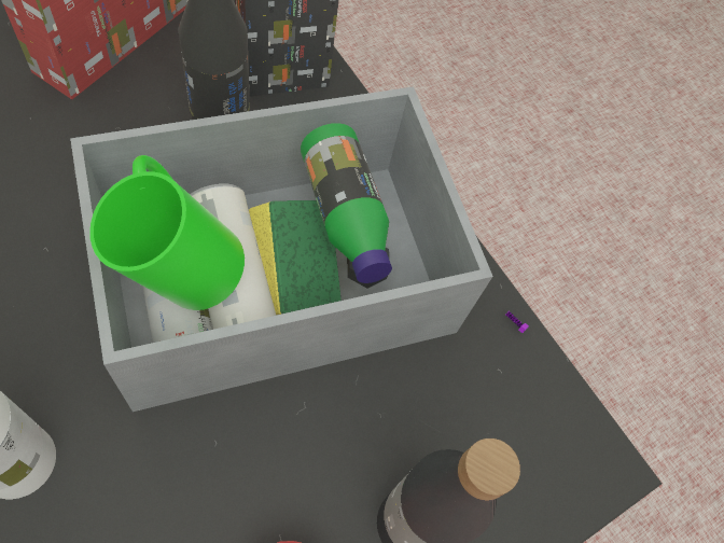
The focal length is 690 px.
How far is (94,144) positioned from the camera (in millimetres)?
569

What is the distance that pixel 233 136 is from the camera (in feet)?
2.01

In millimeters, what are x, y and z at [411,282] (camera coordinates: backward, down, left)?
(-677, 11, -48)

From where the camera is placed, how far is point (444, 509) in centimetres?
42.0

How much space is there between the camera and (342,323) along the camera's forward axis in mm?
550

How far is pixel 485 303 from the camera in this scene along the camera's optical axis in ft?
2.23

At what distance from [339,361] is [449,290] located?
5.41 inches

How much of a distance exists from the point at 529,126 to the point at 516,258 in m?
0.43

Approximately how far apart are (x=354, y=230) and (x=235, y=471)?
224 millimetres

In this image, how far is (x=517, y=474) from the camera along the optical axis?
14.68 inches

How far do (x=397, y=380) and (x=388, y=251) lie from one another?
12.3 cm

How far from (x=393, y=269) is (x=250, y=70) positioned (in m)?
0.26

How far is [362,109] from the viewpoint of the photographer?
631 millimetres

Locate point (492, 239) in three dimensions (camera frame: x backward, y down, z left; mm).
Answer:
(-1773, -81, -334)

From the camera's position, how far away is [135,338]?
0.62 meters

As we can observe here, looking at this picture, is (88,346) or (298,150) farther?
(298,150)

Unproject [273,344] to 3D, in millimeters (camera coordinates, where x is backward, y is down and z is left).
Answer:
(-546, 57, 70)

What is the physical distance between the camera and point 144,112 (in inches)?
28.87

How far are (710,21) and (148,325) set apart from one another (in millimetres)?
2277
